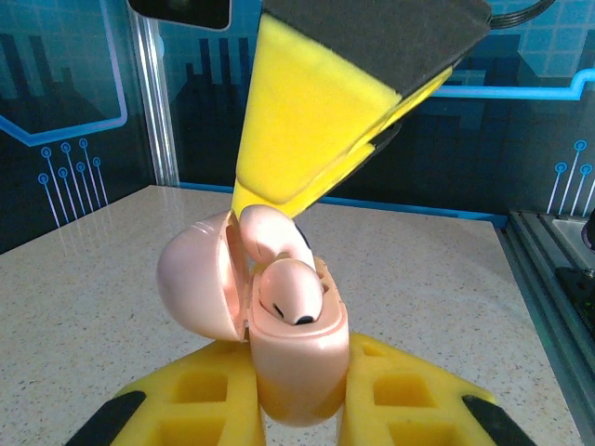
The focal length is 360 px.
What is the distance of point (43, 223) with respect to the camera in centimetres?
59.0

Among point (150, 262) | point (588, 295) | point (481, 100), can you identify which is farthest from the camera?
point (481, 100)

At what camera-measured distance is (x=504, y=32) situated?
0.564m

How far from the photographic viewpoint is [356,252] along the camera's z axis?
1.731ft

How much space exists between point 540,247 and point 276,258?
0.585 metres

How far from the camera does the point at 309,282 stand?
70 mm

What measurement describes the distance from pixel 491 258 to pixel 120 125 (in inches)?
27.90

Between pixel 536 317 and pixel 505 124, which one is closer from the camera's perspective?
pixel 536 317

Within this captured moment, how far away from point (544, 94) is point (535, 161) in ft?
0.359

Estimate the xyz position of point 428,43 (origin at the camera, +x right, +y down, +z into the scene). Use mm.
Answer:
(30, -41, 82)

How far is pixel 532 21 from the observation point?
549mm

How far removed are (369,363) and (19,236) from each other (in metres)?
0.660

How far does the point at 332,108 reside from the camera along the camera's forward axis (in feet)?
0.260

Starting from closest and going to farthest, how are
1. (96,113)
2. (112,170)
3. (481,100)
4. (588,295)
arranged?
1. (588,295)
2. (481,100)
3. (96,113)
4. (112,170)

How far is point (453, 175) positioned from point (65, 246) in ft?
2.188

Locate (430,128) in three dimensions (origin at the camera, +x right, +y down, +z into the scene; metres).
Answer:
(0.241, -0.170, 0.652)

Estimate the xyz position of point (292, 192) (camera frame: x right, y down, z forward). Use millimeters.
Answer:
(-1, -7, 91)

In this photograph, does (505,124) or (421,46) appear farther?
(505,124)

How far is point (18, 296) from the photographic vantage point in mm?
430

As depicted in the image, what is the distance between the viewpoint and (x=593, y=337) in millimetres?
361

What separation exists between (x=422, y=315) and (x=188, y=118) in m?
0.644

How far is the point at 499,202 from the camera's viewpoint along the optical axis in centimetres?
66.0

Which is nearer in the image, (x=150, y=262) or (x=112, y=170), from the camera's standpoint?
(x=150, y=262)
